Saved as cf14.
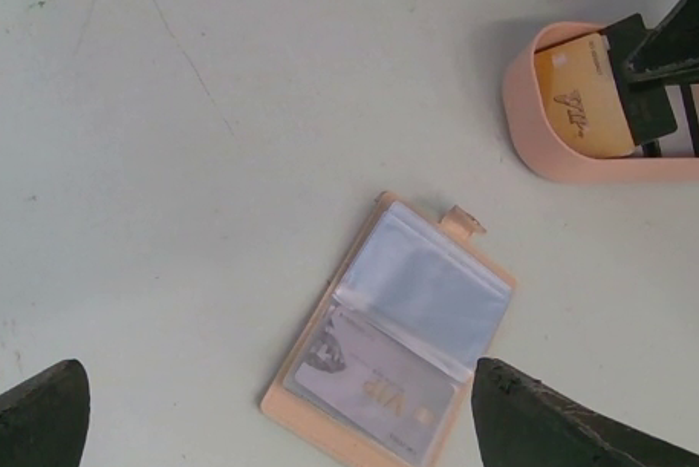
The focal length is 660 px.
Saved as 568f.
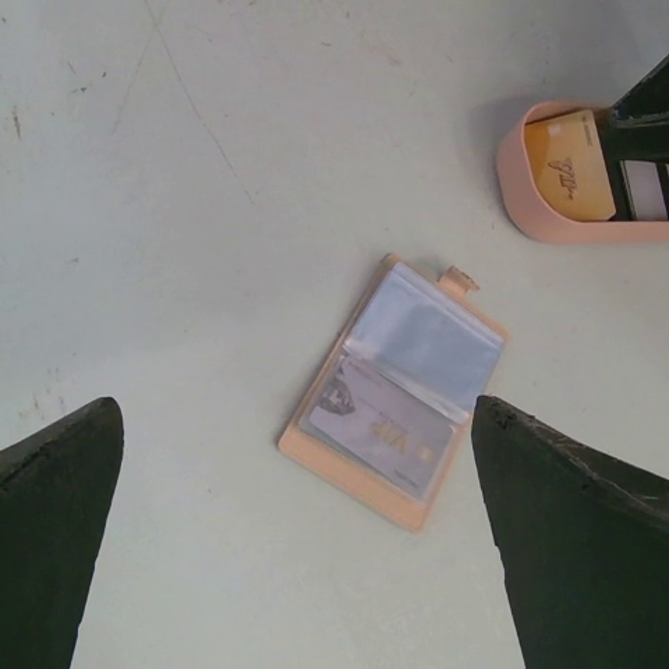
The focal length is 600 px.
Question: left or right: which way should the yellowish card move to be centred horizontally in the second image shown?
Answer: left

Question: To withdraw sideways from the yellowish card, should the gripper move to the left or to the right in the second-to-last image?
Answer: left

